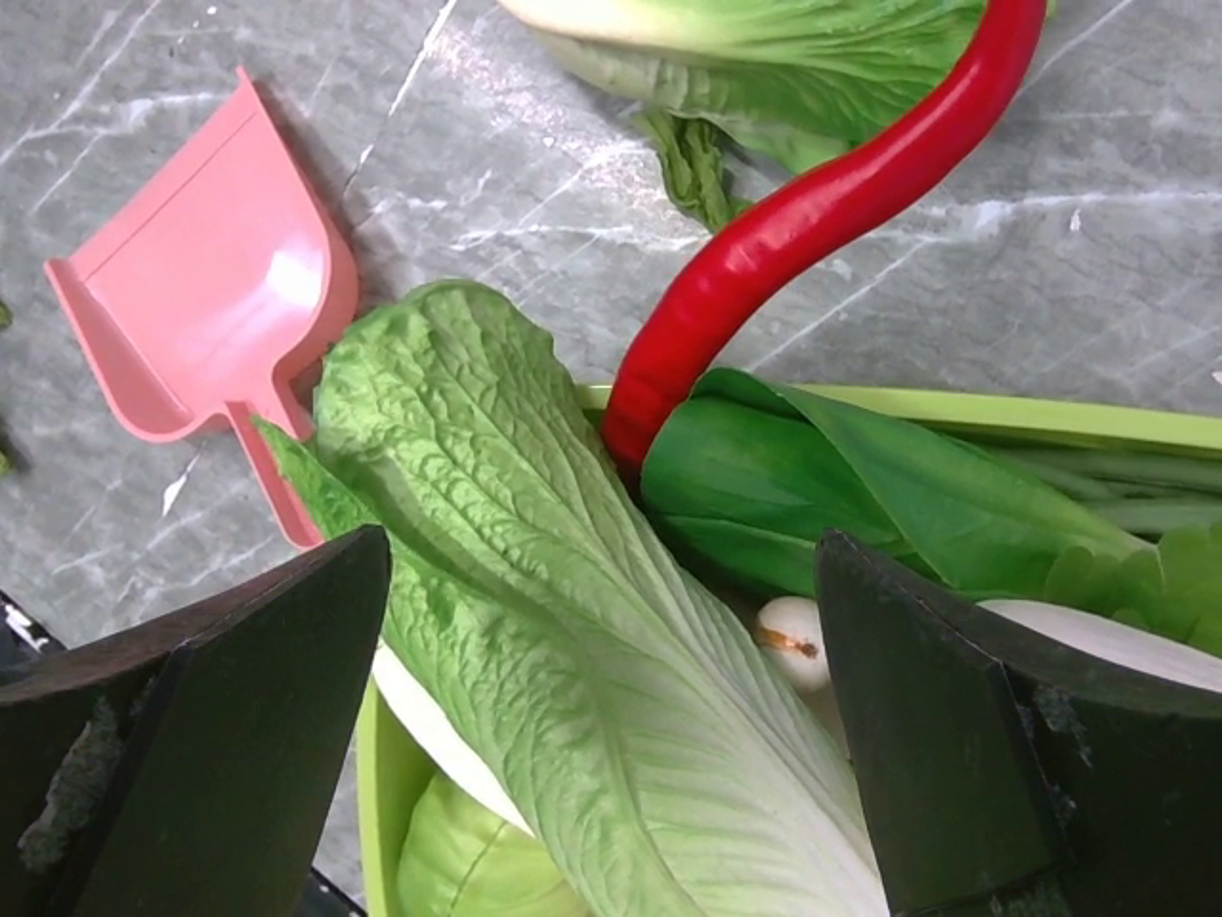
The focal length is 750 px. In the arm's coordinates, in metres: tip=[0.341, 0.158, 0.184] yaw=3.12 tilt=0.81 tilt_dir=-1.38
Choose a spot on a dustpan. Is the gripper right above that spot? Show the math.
Dustpan: at (214, 291)
Where the gripper would land: (659, 499)
Error right in the image ≈ -0.235 m
Error up in the image ≈ 0.077 m
Image right, in the arm's axes = (cos(yaw), sin(yaw)) = (cos(3.12), sin(3.12)) = (-1.000, 0.022)
Image up, in the arm's axes = (-sin(yaw), cos(yaw)) = (-0.022, -1.000)
Move = error right * image right + error up * image up = -0.235 * (-1.000, 0.022) + 0.077 * (-0.022, -1.000) = (0.233, -0.082) m
Goal = tip + move = (0.341, 0.158) + (0.233, -0.082) = (0.574, 0.076) m
Distance to move = sqrt(0.233^2 + (-0.082)^2) = 0.247 m
Lined up (within 0.02 m)? 0.247 >= 0.02, so no
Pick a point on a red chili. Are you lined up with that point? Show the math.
Red chili: at (854, 191)
Where the gripper would land: (659, 499)
Error right in the image ≈ 0.048 m
Error up in the image ≈ 0.074 m
Image right, in the arm's axes = (cos(yaw), sin(yaw)) = (cos(3.12), sin(3.12)) = (-1.000, 0.022)
Image up, in the arm's axes = (-sin(yaw), cos(yaw)) = (-0.022, -1.000)
Move = error right * image right + error up * image up = 0.048 * (-1.000, 0.022) + 0.074 * (-0.022, -1.000) = (-0.050, -0.073) m
Goal = tip + move = (0.341, 0.158) + (-0.050, -0.073) = (0.291, 0.085) m
Distance to move = sqrt((-0.050)^2 + (-0.073)^2) = 0.088 m
Lined up (within 0.02 m)? 0.088 >= 0.02, so no
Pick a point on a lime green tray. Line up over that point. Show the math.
Lime green tray: at (392, 768)
Where the gripper would land: (659, 499)
Error right in the image ≈ -0.109 m
Error up in the image ≈ -0.111 m
Image right, in the arm's axes = (cos(yaw), sin(yaw)) = (cos(3.12), sin(3.12)) = (-1.000, 0.022)
Image up, in the arm's axes = (-sin(yaw), cos(yaw)) = (-0.022, -1.000)
Move = error right * image right + error up * image up = -0.109 * (-1.000, 0.022) + (-0.111) * (-0.022, -1.000) = (0.111, 0.109) m
Goal = tip + move = (0.341, 0.158) + (0.111, 0.109) = (0.452, 0.267) m
Distance to move = sqrt(0.111^2 + 0.109^2) = 0.156 m
Already lined up (within 0.02 m)? 0.156 >= 0.02, so no
